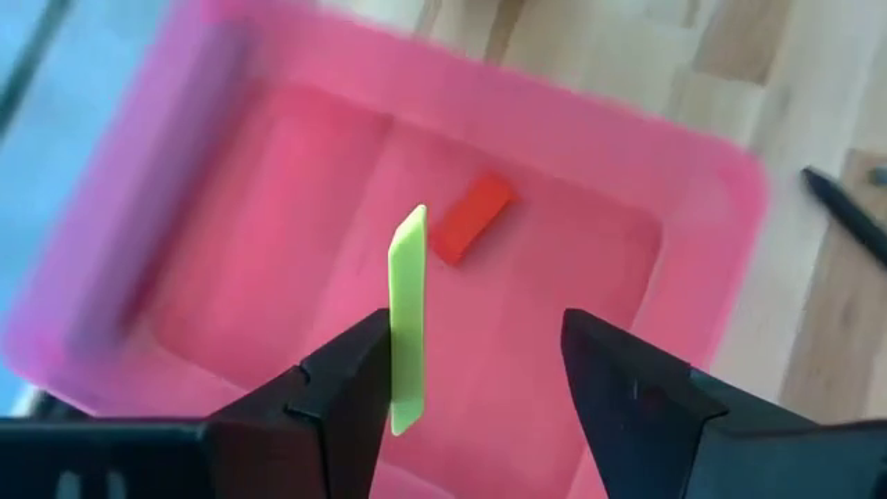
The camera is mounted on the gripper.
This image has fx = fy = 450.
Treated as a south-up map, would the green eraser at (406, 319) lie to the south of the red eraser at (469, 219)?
no
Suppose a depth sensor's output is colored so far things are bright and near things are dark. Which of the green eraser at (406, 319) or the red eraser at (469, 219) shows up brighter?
the red eraser
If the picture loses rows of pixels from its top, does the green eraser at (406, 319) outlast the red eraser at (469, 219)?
yes
